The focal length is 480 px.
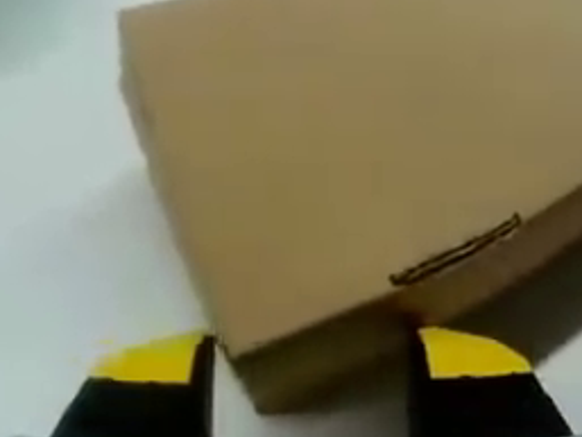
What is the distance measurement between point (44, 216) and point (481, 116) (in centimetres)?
21.4

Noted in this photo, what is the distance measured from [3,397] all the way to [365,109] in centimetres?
19.0

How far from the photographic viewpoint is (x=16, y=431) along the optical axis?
16.4 centimetres

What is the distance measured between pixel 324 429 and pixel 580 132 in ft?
0.455

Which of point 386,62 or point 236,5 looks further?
point 236,5

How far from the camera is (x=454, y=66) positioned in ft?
0.481

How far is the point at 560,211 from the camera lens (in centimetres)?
12.2

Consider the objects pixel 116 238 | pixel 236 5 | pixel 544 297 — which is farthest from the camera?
pixel 116 238

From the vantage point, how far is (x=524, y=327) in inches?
7.54

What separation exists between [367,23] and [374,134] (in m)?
0.057

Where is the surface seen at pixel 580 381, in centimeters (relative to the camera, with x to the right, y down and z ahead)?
(12.3, 7.8, 17.3)

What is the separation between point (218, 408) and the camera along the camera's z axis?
0.581ft

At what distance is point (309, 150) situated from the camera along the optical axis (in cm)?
12.5

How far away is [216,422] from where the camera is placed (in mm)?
174

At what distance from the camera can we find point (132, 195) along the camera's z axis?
239 mm

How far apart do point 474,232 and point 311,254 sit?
4.0 cm

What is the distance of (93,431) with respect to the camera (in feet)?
0.248

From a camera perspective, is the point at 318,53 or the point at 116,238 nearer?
the point at 318,53

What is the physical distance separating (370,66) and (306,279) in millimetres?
77

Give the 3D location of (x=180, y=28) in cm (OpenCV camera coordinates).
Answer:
(-4.1, -6.7, 16.0)

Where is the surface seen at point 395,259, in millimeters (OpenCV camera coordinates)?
(23, 10, 106)

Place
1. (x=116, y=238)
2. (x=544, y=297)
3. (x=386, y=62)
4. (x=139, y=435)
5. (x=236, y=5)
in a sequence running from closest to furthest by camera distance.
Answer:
(x=139, y=435), (x=386, y=62), (x=236, y=5), (x=544, y=297), (x=116, y=238)

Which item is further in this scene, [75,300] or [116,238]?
[116,238]
